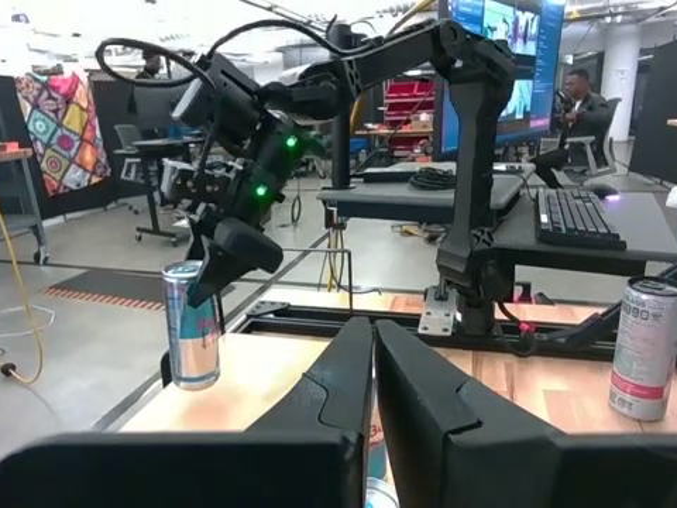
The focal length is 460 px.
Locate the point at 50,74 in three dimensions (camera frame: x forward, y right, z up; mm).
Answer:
(5116, -3287, 2048)

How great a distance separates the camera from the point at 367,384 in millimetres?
71

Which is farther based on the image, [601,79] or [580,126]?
[601,79]

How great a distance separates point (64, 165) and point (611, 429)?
6057 millimetres

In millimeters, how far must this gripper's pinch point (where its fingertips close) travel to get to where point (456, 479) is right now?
55

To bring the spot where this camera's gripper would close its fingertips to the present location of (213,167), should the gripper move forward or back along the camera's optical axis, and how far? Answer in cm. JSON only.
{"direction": "forward", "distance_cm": 35.1}

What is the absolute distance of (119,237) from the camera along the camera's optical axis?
178.34 inches

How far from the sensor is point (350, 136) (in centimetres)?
117.9

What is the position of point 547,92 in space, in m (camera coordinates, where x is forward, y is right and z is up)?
(1.349, 0.616, 0.475)

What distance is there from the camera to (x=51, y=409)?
196.0 cm

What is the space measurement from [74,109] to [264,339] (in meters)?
5.84

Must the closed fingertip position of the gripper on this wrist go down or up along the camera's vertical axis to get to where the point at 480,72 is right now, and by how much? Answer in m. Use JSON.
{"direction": "up", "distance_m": 0.238}

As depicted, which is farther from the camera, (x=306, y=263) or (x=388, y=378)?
(x=306, y=263)

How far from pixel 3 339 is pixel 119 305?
65.6 cm

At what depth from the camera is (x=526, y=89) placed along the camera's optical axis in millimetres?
1218

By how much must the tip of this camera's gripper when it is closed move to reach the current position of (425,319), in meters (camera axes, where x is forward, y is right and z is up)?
(0.625, 0.130, -0.085)

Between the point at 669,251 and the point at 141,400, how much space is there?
6.556ft

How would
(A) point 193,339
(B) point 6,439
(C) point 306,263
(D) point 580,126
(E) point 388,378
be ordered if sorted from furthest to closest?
(D) point 580,126, (C) point 306,263, (B) point 6,439, (A) point 193,339, (E) point 388,378

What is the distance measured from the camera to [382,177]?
1.26 m

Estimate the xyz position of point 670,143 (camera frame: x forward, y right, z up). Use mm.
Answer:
(4453, 3226, 1075)

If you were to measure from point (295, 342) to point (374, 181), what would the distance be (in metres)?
0.71

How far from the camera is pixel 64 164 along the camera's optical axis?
5275 mm

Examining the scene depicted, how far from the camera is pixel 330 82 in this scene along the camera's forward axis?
0.47 m

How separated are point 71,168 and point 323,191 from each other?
5.29 meters

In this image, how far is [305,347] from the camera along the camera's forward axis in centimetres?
62.7

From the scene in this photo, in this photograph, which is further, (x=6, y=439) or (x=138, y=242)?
(x=138, y=242)

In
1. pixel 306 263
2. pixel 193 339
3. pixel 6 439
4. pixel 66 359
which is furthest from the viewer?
pixel 306 263
